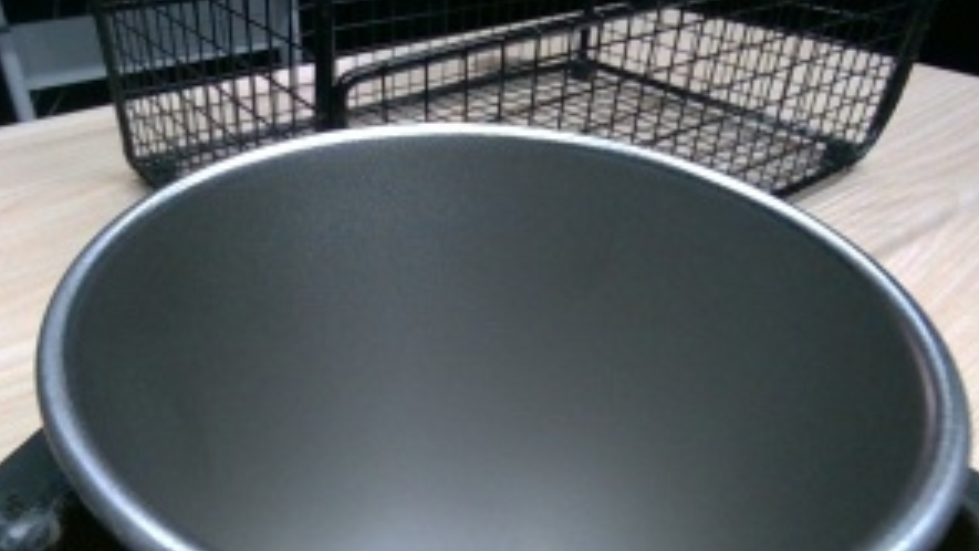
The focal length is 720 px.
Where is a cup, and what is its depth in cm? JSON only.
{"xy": [502, 383], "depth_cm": 11.5}
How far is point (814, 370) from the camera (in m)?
0.078
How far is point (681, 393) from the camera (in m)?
0.096
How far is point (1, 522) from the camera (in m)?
0.062
